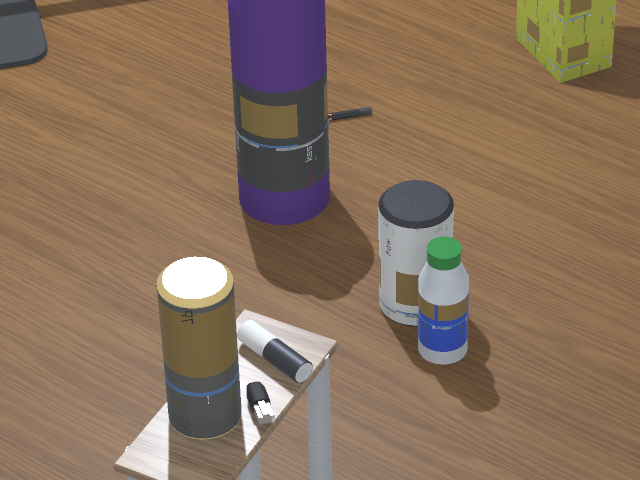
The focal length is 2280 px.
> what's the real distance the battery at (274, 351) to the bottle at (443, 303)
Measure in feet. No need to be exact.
1 foot
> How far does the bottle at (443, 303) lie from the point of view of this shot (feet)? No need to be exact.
6 feet
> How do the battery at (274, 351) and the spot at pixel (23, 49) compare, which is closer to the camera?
the battery at (274, 351)
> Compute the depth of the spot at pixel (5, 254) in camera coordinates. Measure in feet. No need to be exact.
7 feet
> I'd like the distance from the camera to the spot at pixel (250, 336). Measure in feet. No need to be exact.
6 feet
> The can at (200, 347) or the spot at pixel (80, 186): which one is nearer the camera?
the can at (200, 347)
